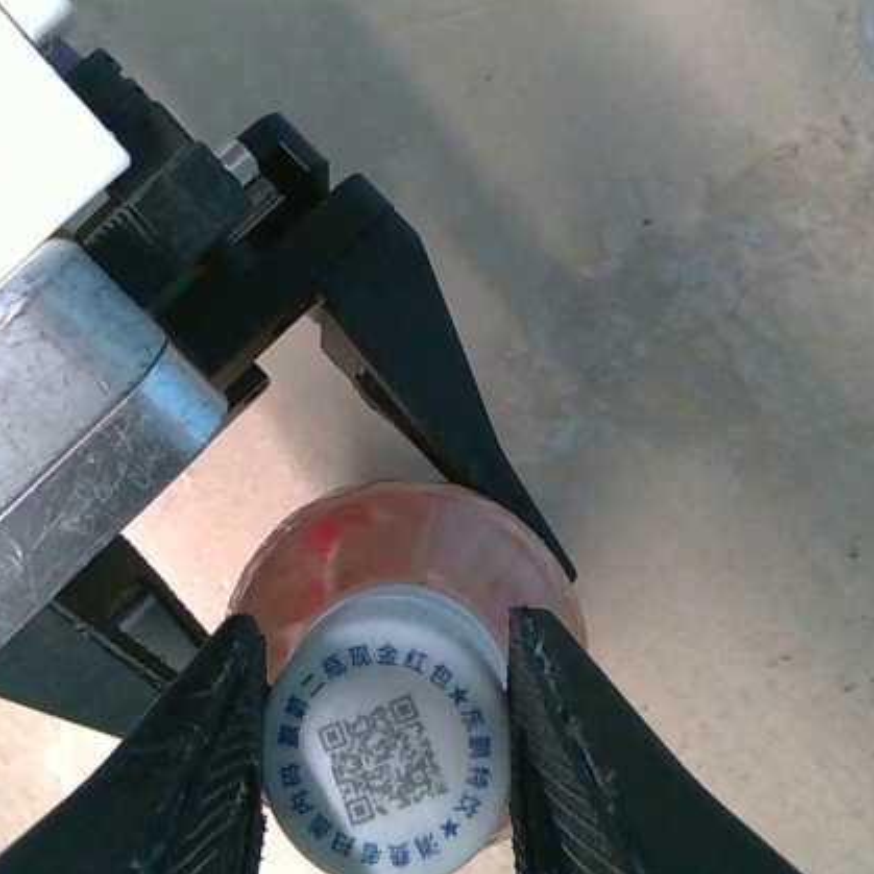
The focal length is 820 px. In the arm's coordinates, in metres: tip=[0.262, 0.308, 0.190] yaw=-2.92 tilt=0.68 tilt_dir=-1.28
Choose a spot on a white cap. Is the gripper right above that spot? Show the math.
White cap: at (389, 766)
Going straight down, the gripper lands at: (390, 655)
Gap right in the image ≈ 0.000 m
Gap up in the image ≈ -0.010 m
Image right, in the arm's axes = (cos(yaw), sin(yaw)) = (cos(-2.92), sin(-2.92)) = (-0.976, -0.220)
Image up, in the arm's axes = (-sin(yaw), cos(yaw)) = (0.220, -0.976)
Move = gap right × image right + gap up × image up = 0.000 × (-0.976, -0.220) + (-0.010) × (0.220, -0.976) = (-0.002, 0.010) m
Goal = tip + move = (0.262, 0.308) + (-0.002, 0.010) = (0.260, 0.318) m
Distance to move = √((-0.002)² + 0.010²) = 0.010 m
Lined up (within 0.02 m)? 0.010 < 0.02, so yes
